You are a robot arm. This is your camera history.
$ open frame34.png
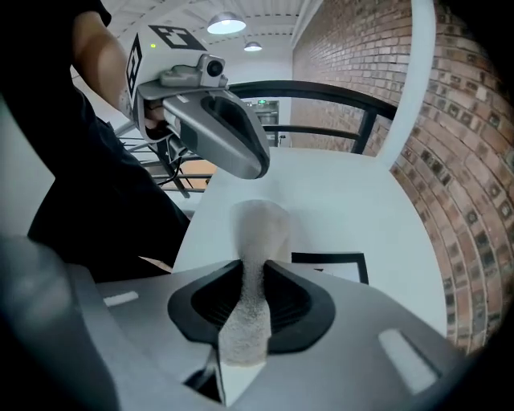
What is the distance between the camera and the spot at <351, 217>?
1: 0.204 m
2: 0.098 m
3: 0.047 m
1
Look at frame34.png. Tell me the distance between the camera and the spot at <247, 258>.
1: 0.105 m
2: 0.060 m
1
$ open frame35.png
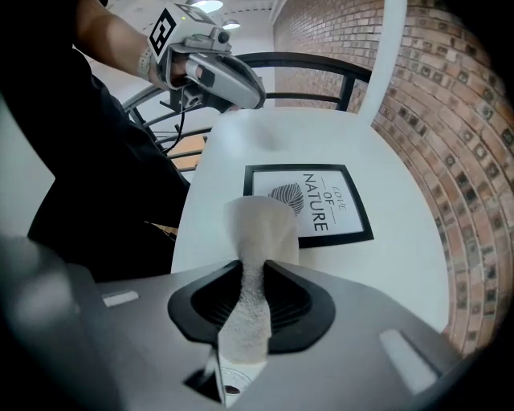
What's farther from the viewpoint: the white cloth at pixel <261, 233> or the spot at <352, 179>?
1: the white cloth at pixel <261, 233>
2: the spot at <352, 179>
2
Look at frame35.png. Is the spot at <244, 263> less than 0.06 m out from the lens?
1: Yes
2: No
2
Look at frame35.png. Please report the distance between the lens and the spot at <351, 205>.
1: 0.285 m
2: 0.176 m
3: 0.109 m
2
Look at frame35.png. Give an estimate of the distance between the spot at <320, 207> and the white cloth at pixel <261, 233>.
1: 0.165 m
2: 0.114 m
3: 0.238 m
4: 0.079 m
2
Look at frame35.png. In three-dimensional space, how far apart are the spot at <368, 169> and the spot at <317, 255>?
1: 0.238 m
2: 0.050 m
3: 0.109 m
1
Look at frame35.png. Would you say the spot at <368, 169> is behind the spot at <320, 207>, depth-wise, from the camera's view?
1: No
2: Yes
2
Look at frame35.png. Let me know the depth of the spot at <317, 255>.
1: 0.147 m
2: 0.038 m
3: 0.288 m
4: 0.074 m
1
